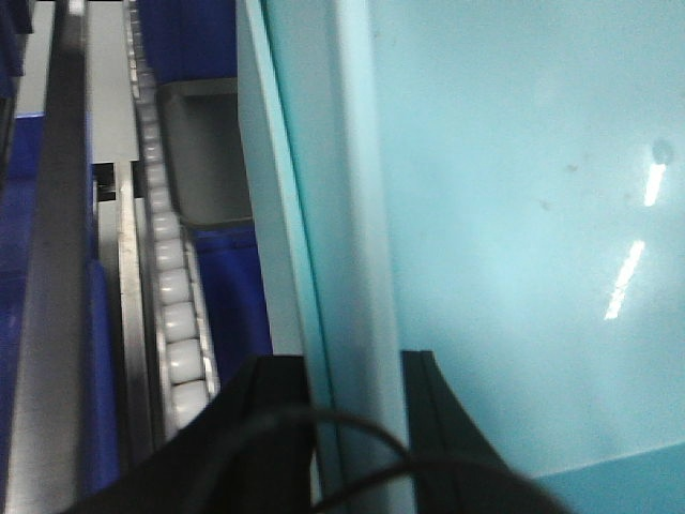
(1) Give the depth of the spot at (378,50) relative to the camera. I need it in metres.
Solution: 0.174
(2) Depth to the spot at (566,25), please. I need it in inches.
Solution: 7.6
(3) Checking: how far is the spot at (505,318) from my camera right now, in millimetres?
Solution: 188
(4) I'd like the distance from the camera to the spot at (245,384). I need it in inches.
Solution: 3.7
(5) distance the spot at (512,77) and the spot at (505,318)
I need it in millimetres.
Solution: 85
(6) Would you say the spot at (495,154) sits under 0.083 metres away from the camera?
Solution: No
